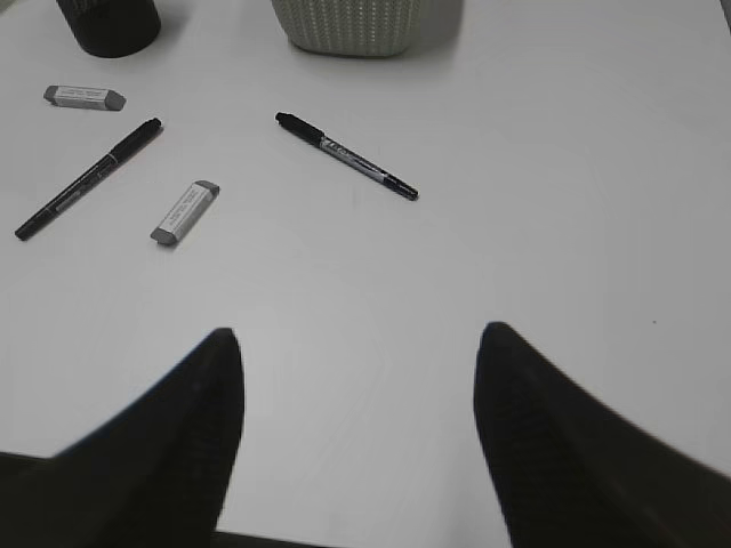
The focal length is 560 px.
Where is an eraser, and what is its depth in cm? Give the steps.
Pixel: (62, 96)
Edge pixels: (44, 94), (124, 101)
Size in pixels = √((124 - 44)² + (101 - 94)²) = 80 px
Actual size ≈ 6.6 cm
Distance = focal length · actual size / size in pixels = 560 · 6.6 / 80 = 46.2 cm
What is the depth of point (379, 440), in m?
0.333
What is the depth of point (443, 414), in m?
0.340
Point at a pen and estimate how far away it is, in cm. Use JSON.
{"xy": [290, 122], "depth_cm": 45.8}
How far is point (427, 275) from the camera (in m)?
0.390
